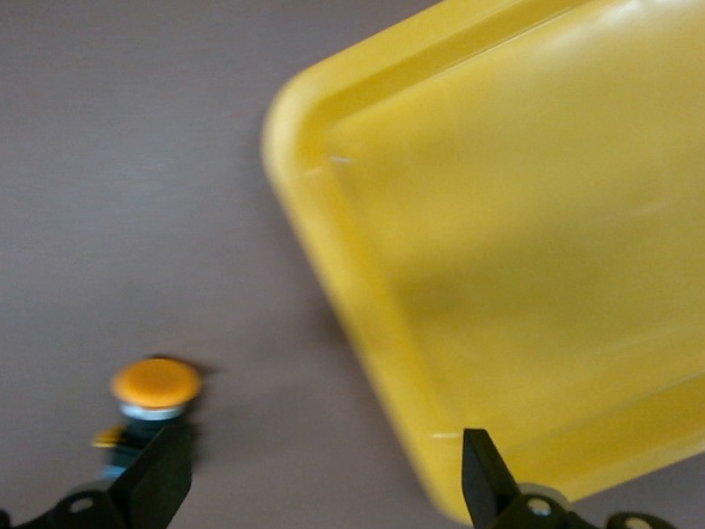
Comparing point (62,232) and point (77,493), the more distant object is point (62,232).
Comparing point (305,195) and point (106,399), the more distant object is point (106,399).
Point (62,232) and point (305,195) sit about 136 mm from each other.
As far as I can tell, point (159,350) is 261 mm from the camera.
